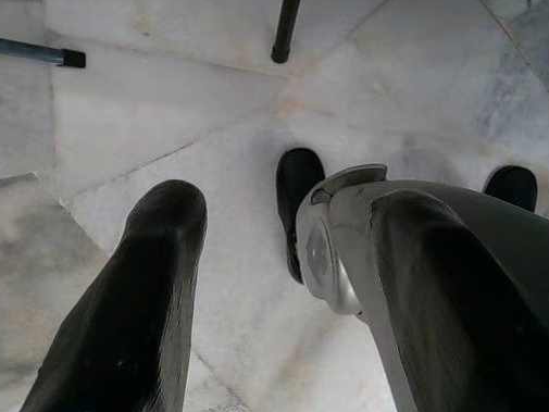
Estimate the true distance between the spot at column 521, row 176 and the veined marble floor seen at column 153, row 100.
0.522 m
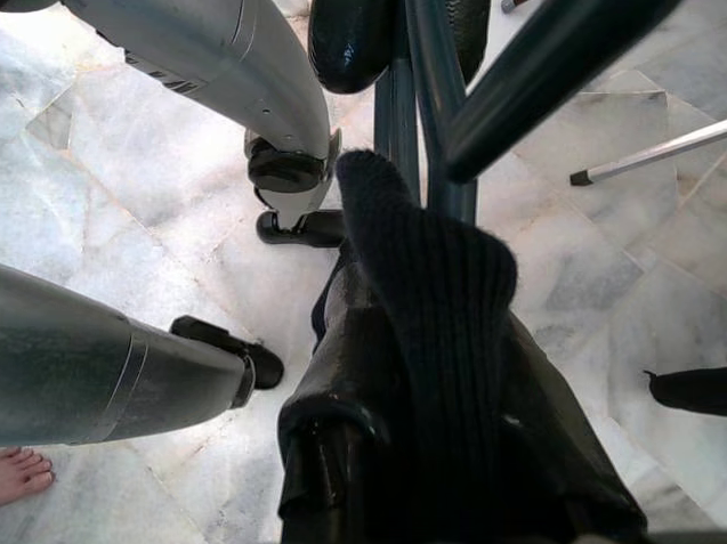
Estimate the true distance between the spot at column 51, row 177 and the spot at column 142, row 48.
0.781 m
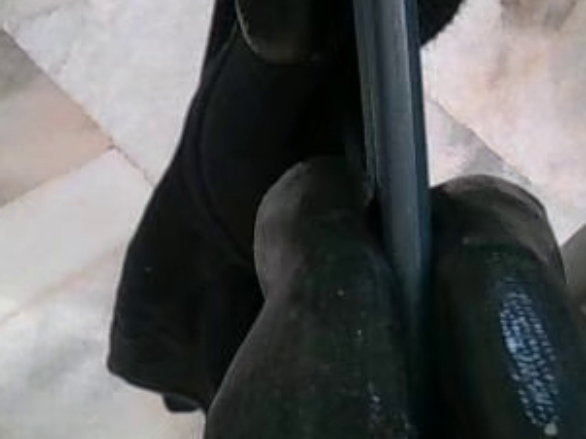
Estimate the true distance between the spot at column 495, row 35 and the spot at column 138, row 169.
0.482 m
